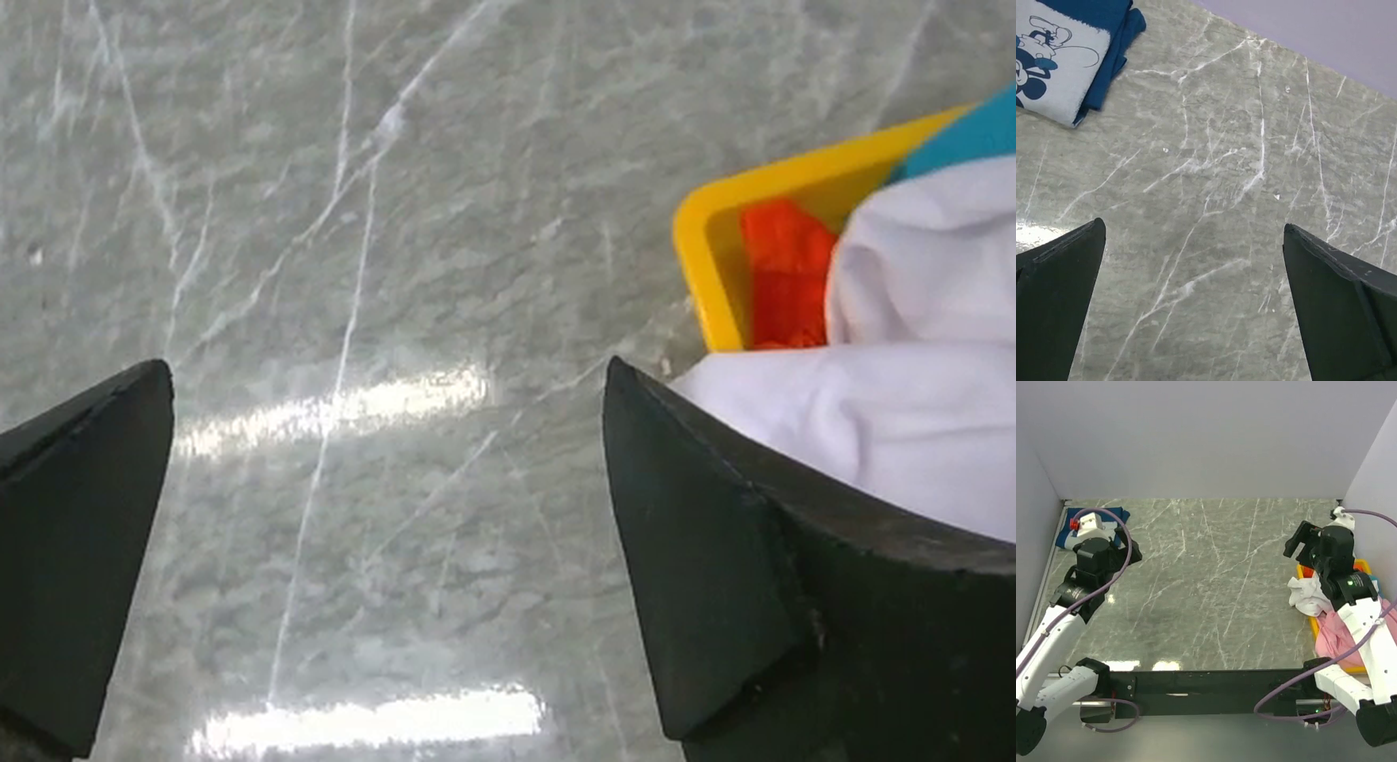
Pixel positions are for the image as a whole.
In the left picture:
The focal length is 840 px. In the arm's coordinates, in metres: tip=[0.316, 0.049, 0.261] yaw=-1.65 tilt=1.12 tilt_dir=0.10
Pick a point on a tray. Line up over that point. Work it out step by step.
Tray: at (727, 226)
Spot straight below the gripper: (597, 431)
Error right in the picture ≈ 0.061 m
Error up in the picture ≈ 0.075 m
Picture right, in the arm's axes = (cos(yaw), sin(yaw)) = (cos(-1.65), sin(-1.65)) = (-0.079, -0.997)
Picture up, in the arm's axes = (-sin(yaw), cos(yaw)) = (0.997, -0.079)
Move = error right × picture right + error up × picture up = 0.061 × (-0.079, -0.997) + 0.075 × (0.997, -0.079) = (0.070, -0.067) m
Goal = tip + move = (0.316, 0.049) + (0.070, -0.067) = (0.386, -0.018) m
Length of the move = √(0.070² + (-0.067)²) = 0.097 m
Lined up before moving (within 0.02 m)? 0.097 ≥ 0.02, so no
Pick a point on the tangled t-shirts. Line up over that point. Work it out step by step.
Tangled t-shirts: at (930, 360)
Spot straight below the gripper: (597, 431)
Error right in the picture ≈ 0.118 m
Error up in the picture ≈ 0.017 m
Picture right, in the arm's axes = (cos(yaw), sin(yaw)) = (cos(-1.65), sin(-1.65)) = (-0.079, -0.997)
Picture up, in the arm's axes = (-sin(yaw), cos(yaw)) = (0.997, -0.079)
Move = error right × picture right + error up × picture up = 0.118 × (-0.079, -0.997) + 0.017 × (0.997, -0.079) = (0.008, -0.119) m
Goal = tip + move = (0.316, 0.049) + (0.008, -0.119) = (0.324, -0.070) m
Length of the move = √(0.008² + (-0.119)²) = 0.119 m
Lined up before moving (within 0.02 m)? 0.119 ≥ 0.02, so no
